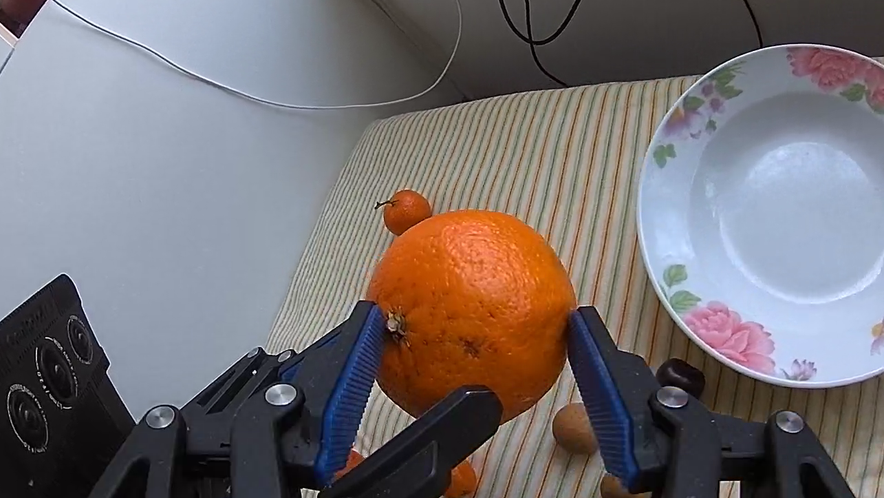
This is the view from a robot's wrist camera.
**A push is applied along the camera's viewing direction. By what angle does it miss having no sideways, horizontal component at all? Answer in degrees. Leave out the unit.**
48

